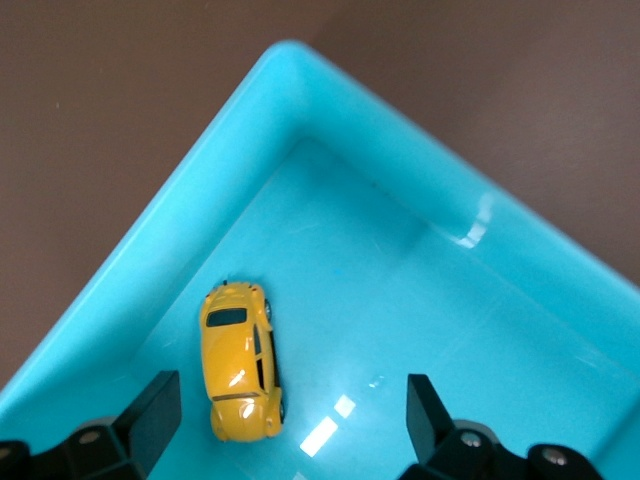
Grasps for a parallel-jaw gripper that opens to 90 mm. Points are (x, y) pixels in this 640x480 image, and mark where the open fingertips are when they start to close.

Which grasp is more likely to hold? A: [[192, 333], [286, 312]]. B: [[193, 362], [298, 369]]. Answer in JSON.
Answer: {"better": "B", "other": "blocked"}

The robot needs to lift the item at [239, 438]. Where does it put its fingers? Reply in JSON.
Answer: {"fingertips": [[200, 361], [288, 353]]}

